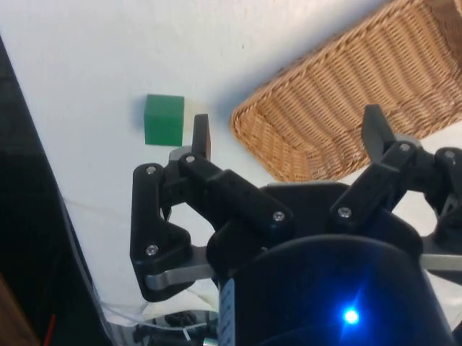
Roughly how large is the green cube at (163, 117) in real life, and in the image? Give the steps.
Real span ≈ 6.7 cm
Endpoints: (162, 144), (164, 95)
Span in the image = √((164 - 162)² + (144 - 95)²) = 49 px
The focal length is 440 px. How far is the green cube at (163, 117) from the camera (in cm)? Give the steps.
Distance from the camera = focal length × real span / span in the image = 440 × 6.7 / 49 = 60.2 cm
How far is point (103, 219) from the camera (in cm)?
76.0
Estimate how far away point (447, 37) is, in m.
0.531
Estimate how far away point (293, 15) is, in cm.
52.4
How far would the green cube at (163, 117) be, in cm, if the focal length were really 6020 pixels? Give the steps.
Distance from the camera = focal length × real span / span in the image = 6020 × 6.7 / 49 = 823.1 cm
